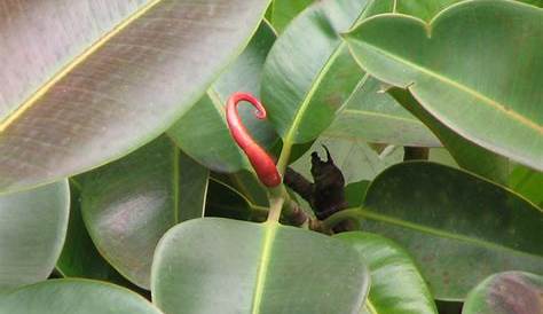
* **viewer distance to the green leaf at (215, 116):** 1203 millimetres
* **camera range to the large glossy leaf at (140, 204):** 1185 millimetres
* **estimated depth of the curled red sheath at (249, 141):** 1099 millimetres
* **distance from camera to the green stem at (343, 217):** 1250 millimetres
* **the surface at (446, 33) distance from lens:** 1128 millimetres
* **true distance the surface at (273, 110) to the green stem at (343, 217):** 118 millimetres
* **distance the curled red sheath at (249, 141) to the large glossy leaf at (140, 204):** 135 millimetres
